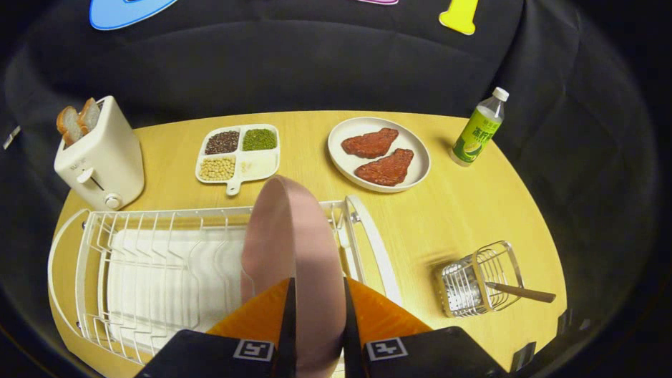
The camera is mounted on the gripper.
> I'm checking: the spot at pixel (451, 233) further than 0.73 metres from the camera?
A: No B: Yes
A
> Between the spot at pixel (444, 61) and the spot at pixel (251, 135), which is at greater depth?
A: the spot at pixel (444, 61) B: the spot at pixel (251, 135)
A
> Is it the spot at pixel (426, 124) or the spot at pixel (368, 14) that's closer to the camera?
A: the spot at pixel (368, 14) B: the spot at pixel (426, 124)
A
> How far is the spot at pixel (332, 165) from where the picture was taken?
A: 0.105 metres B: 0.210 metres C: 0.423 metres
C
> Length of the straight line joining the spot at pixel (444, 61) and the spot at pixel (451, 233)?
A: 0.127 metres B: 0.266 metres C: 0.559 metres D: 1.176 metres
C
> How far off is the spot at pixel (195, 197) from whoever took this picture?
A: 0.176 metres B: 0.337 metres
B
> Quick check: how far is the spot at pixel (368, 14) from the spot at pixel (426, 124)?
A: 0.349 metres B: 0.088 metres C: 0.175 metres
A
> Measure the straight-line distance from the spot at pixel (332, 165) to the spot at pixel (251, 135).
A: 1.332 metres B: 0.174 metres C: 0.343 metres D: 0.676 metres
B
